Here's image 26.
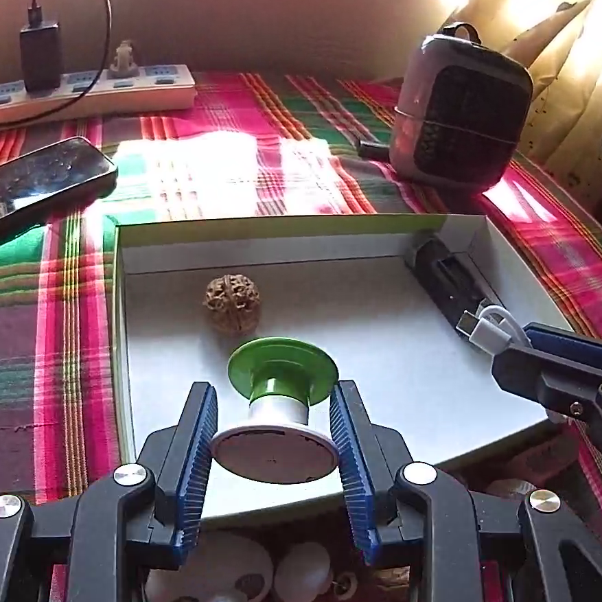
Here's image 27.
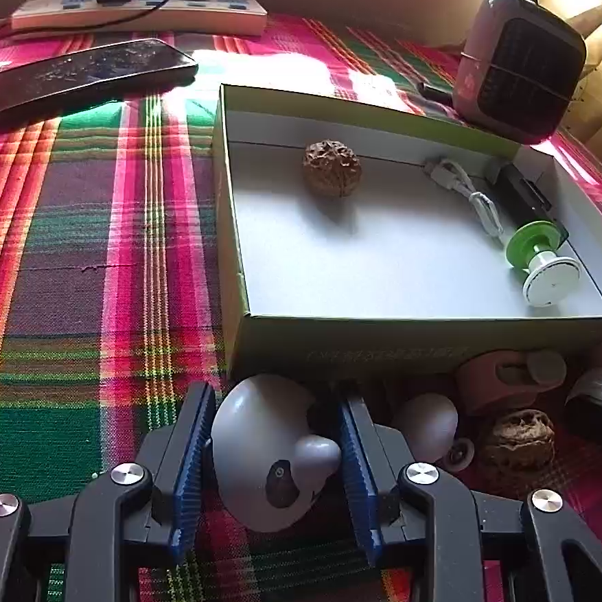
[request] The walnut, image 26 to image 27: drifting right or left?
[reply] right
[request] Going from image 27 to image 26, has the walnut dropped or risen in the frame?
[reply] dropped
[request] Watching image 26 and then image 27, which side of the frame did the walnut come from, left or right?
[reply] left
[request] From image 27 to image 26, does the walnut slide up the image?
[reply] no
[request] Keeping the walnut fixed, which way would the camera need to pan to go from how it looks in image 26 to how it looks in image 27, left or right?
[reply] left
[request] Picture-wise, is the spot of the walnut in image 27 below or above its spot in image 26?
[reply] above
